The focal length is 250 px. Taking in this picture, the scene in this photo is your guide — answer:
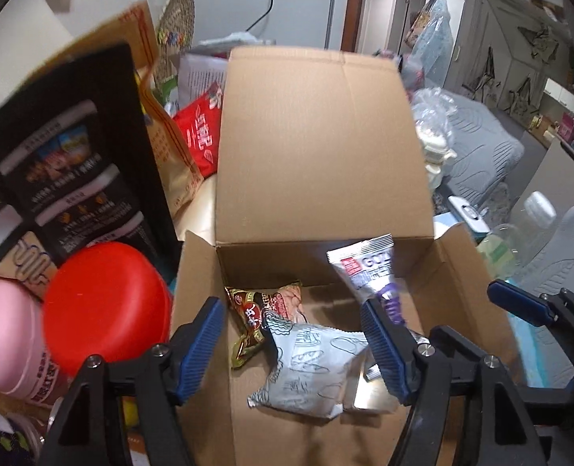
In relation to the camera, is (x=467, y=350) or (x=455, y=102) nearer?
(x=467, y=350)

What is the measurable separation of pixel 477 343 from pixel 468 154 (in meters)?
0.529

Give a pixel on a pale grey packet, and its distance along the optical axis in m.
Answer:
(311, 369), 0.169 m

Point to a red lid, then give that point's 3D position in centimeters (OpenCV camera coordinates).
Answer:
(107,318), at (-9.6, 4.5, 9.9)

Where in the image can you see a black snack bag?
[71, 158]

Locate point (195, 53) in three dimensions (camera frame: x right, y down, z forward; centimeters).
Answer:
(-14.4, -28.3, 28.8)

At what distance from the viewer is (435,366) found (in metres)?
0.061

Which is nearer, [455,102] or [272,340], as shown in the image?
[272,340]

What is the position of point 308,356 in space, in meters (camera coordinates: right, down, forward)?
(0.017, 0.096, 0.174)

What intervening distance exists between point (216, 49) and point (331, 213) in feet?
1.036

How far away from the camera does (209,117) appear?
304 mm

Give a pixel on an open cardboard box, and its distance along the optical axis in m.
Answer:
(319, 158), 0.229 m

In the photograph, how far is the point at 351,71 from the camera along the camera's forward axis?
0.252 m

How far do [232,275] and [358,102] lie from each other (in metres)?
0.236

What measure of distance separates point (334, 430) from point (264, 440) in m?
0.068

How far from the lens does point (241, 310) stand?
0.219m

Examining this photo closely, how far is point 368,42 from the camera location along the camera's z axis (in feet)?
7.915

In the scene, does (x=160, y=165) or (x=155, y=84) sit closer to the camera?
(x=160, y=165)

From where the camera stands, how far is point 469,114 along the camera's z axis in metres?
0.486

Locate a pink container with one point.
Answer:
(4,341)

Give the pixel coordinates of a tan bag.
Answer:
(171, 154)

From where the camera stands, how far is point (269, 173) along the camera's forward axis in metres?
0.221

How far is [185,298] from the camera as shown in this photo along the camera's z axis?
0.150 meters
